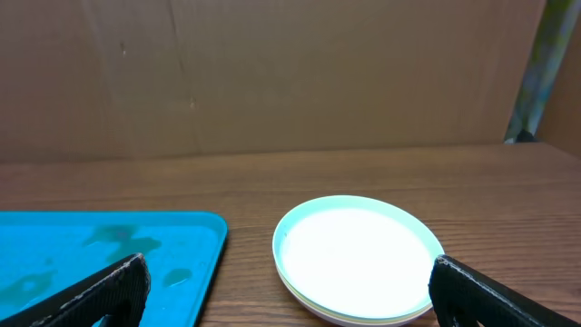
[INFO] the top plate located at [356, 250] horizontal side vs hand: right
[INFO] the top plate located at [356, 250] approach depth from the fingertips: 19.9 cm
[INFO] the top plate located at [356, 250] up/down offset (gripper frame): 16.5 cm down
